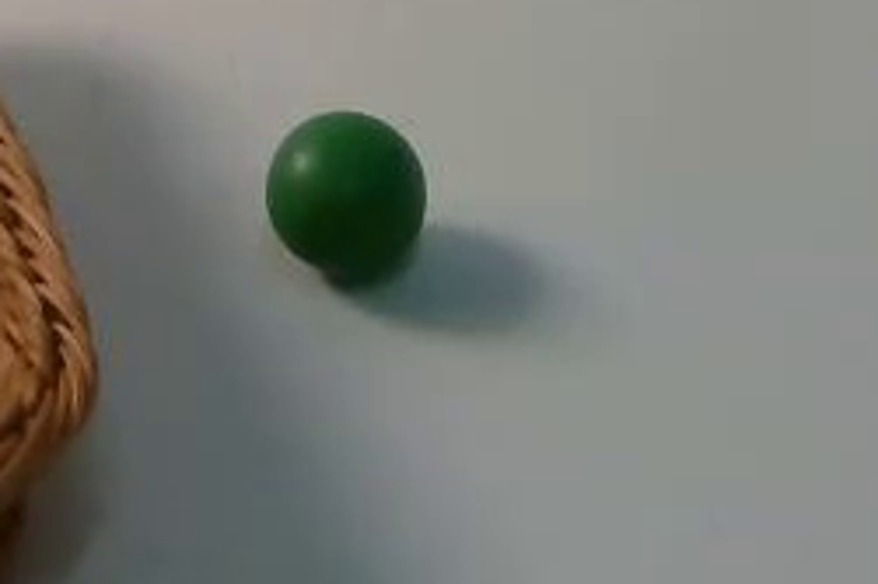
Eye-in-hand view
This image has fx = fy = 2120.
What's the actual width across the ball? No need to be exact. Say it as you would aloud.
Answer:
Four centimetres
